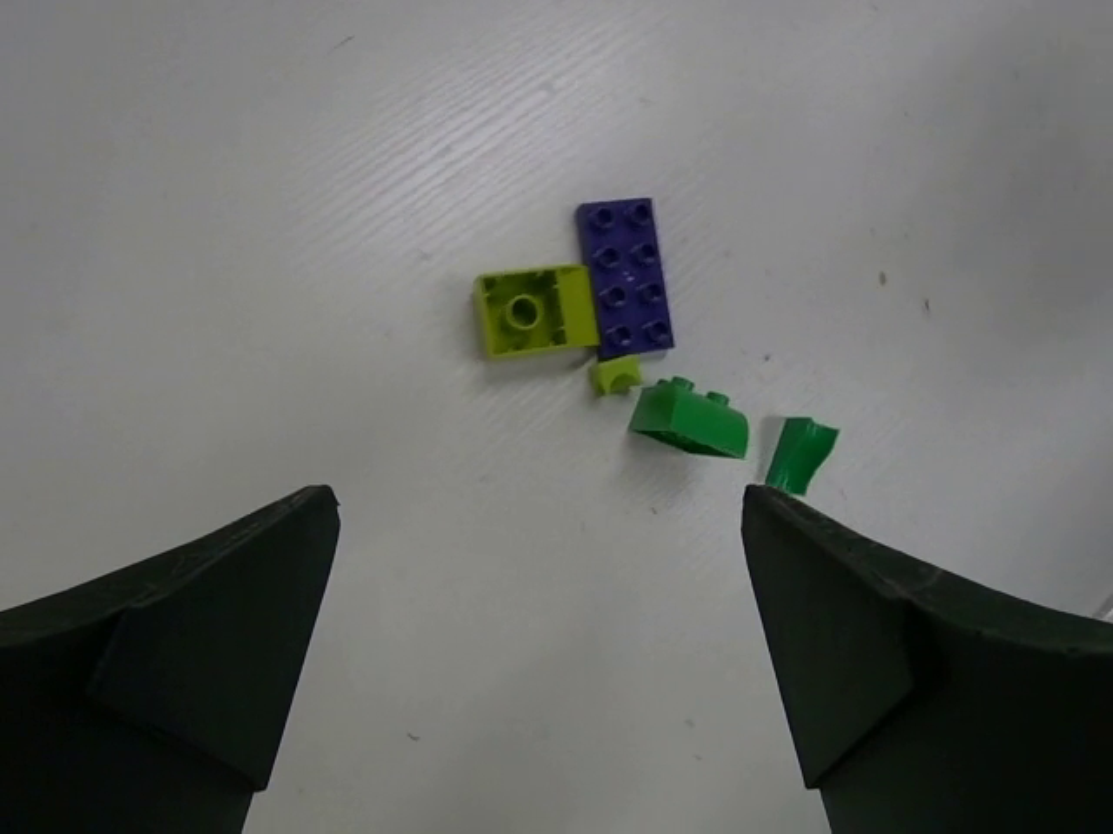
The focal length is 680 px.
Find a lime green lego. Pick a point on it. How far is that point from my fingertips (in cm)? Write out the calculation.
Where the fingertips would meet: pixel (534, 500), depth ≈ 14.9 cm
Lime green lego: pixel (534, 311), depth ≈ 26.3 cm
Ahead = object depth − fingertip depth = 26.3 − 14.9 = 11.4 cm
Right of the fingertips ≈ -0.5 cm
Down from the fingertips ≈ -6.1 cm
Straight-line distance = √(ahead² + right² + down²) = √(11.4² + (-0.5)² + (-6.1)²) = 12.9 cm
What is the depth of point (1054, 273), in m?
0.336
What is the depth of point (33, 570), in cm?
23.9
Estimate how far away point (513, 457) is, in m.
0.277
